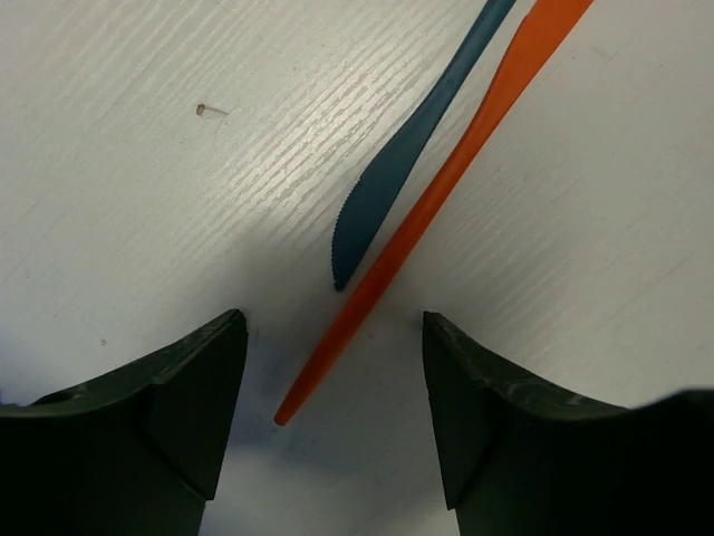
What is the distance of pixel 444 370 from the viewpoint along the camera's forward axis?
115 mm

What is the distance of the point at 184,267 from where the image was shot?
14.8cm

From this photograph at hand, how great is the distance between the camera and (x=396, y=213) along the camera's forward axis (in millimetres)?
143

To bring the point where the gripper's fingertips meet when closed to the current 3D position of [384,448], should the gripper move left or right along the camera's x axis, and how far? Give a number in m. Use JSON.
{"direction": "right", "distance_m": 0.018}

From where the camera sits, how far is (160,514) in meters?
0.086

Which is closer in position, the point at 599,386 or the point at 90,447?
the point at 90,447

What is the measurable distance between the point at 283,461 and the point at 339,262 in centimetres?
7.8

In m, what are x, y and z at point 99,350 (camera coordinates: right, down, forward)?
(-0.088, 0.028, 0.154)

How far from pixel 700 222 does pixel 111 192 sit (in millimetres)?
195

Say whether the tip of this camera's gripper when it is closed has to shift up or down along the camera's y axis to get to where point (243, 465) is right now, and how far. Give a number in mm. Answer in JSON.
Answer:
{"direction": "down", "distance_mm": 55}

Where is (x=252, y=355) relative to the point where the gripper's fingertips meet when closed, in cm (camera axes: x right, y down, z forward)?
(-2.8, 1.3, 0.5)

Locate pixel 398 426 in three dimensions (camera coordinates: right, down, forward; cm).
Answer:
(1.8, 5.6, 15.9)

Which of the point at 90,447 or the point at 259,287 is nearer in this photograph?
the point at 90,447

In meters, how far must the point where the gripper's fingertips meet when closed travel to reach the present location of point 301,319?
0.011

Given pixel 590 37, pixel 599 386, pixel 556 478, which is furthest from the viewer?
pixel 599 386

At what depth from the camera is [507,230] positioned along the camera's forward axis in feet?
0.473

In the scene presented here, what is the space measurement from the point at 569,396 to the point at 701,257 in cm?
10.7

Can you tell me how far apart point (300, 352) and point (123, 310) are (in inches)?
2.50

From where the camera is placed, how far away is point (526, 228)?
14.4 centimetres

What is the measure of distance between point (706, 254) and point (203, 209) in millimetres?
168

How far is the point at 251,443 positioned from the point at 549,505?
0.123 meters

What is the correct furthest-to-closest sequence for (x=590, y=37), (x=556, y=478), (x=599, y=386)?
(x=599, y=386) → (x=590, y=37) → (x=556, y=478)

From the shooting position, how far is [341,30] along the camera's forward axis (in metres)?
0.133

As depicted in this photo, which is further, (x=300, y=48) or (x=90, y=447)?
(x=300, y=48)

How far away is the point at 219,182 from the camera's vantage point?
143 mm

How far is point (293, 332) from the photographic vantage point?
152mm

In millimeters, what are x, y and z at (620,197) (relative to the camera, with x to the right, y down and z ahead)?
(89, -24, 142)
